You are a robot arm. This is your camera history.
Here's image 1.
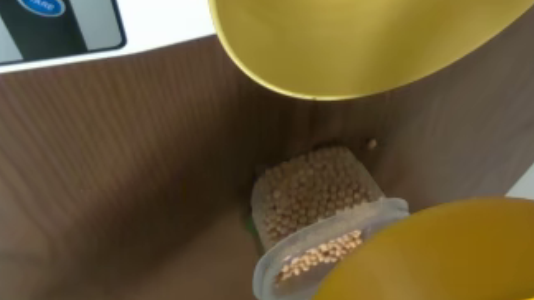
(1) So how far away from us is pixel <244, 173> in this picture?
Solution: 39.8 cm
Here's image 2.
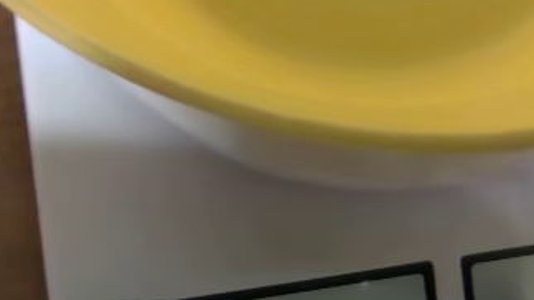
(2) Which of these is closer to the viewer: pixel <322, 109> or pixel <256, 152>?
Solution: Pixel <322, 109>
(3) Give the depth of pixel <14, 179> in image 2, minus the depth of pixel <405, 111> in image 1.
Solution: -28.1 cm
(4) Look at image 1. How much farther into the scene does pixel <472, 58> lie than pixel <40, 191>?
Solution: 5.5 cm
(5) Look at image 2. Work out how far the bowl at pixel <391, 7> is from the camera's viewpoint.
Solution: 8.6 cm
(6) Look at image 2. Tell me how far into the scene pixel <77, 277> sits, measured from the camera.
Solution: 10.2 cm
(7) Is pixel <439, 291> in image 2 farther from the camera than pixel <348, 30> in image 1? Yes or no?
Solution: No
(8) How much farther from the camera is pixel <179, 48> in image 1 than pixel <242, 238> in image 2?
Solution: 15.7 cm
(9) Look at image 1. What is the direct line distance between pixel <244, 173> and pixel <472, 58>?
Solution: 18.3 cm
